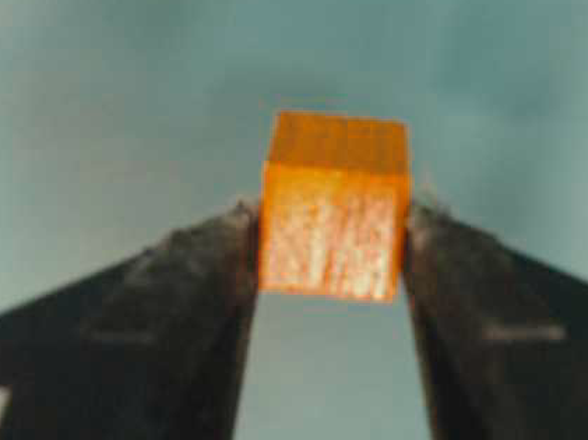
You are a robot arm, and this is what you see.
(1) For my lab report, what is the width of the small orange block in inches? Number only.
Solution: 0.9
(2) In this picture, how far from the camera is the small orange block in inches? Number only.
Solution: 5.5
